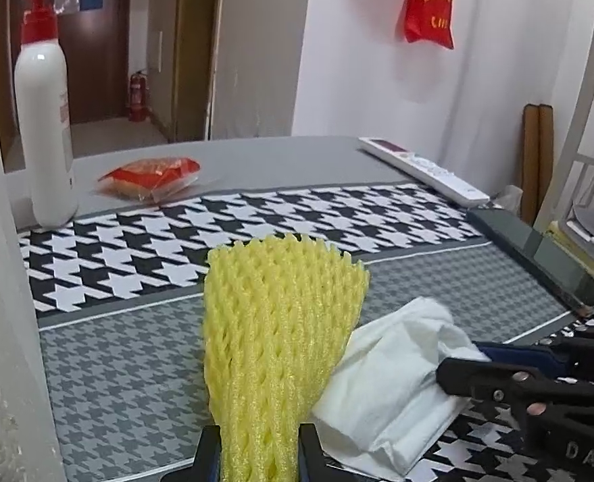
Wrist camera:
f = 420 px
**Tell me whether point (x=372, y=23) is closer to the camera than point (x=465, y=323). Yes or no?**
no

**Give an estimate of the distance between point (x=61, y=84) and point (x=73, y=352).**
roughly 194 millimetres

**Camera-to-point (x=567, y=106) range?**
roughly 1906 millimetres

**From where the camera is, is point (x=31, y=359) the more distant one compared to point (x=73, y=352)? Yes or no?**
no

**Distance from camera: which is greater, point (x=290, y=115) or point (x=61, y=84)?**
point (x=290, y=115)

